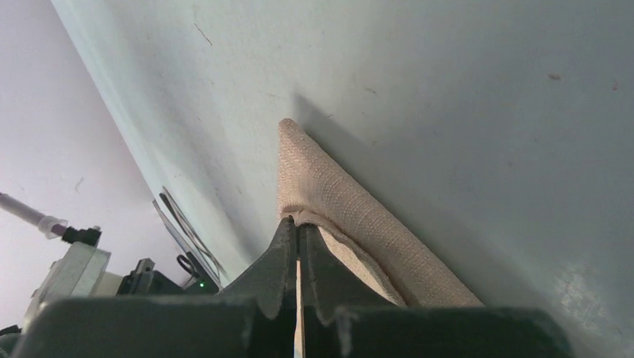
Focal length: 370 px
**Point (543, 140) vs point (234, 224), which is nearer the lens? Answer in a sentence.**
I'd say point (543, 140).

**Measure how far point (211, 267) and point (19, 59) are from each other. Tell me briefly.**
approx 48.9 centimeters

**Is point (250, 35) farther from the camera than point (211, 267)?**
No

**So how far is point (176, 130) from point (234, 224)? Tell me briefly.**
roughly 9.4 centimeters

**Looking at this photo, is point (176, 130) or point (19, 59) farther from where the picture was taken? Answer in a sentence.**
Point (19, 59) is further away.

**What's the range from the camera to point (547, 225)? Tell me briefly.**
7.9 centimeters or so.

